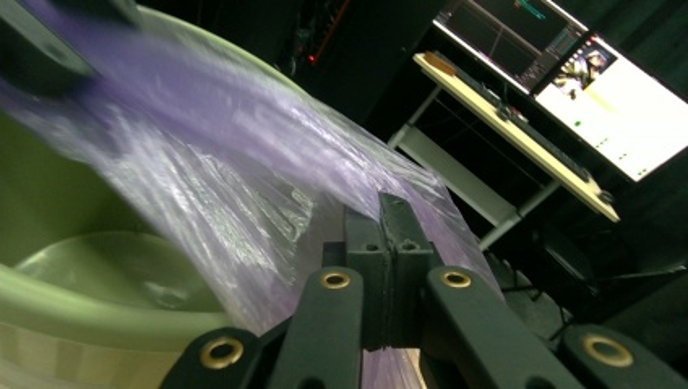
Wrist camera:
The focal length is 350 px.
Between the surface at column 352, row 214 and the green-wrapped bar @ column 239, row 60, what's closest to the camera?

not in the image

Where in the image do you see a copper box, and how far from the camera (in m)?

no copper box visible

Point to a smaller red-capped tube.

no smaller red-capped tube in this image

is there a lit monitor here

yes

